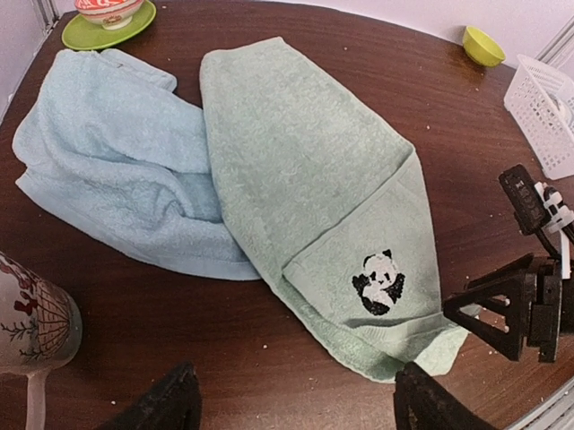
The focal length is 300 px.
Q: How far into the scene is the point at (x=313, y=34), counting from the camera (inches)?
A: 16
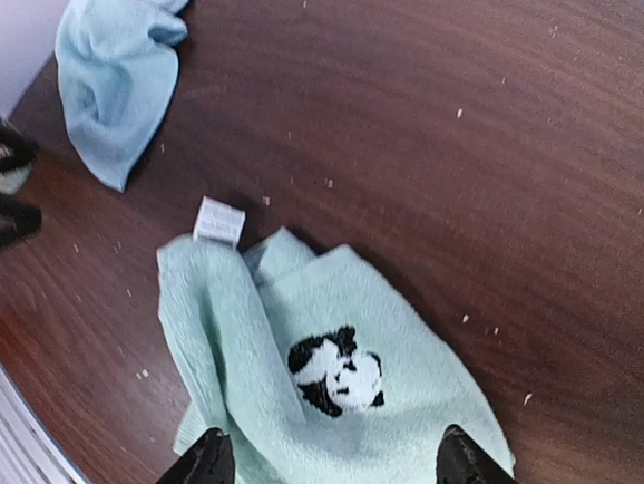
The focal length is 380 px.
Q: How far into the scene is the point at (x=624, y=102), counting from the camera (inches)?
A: 9
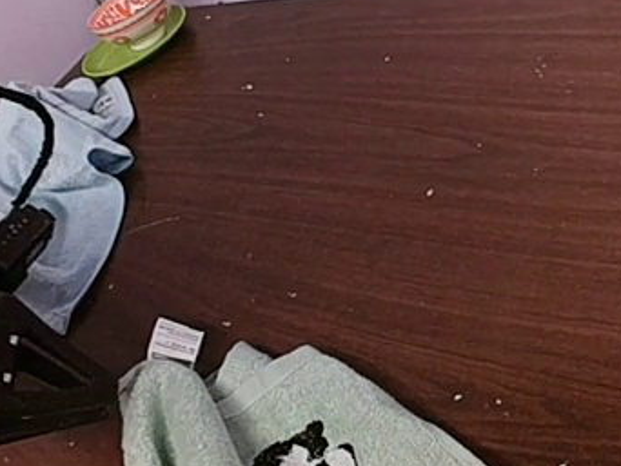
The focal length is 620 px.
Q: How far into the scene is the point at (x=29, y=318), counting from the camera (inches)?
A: 12
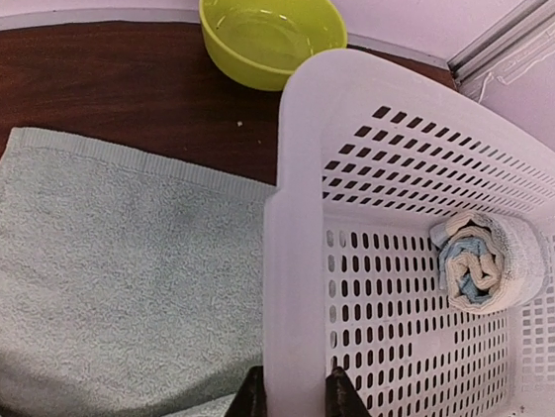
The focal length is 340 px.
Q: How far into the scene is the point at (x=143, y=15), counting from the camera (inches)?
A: 9
